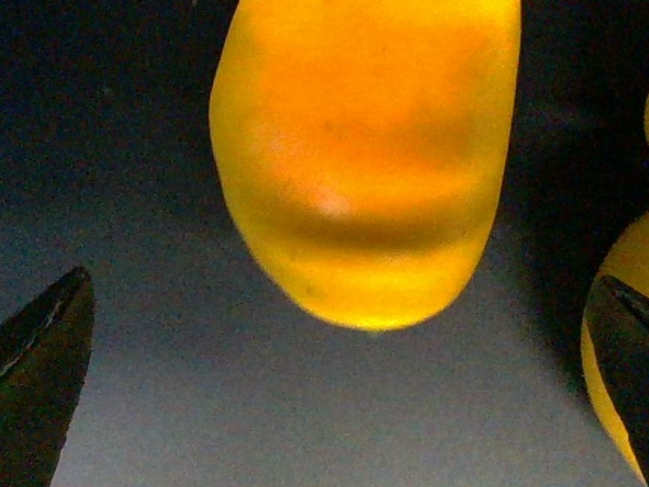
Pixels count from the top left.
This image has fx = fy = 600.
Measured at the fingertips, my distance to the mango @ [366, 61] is 4.2 cm.
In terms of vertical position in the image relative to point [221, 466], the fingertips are further up.
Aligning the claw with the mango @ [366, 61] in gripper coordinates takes 0.6 cm right and 3.0 cm up.
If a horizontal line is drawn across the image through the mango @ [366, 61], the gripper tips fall below it.
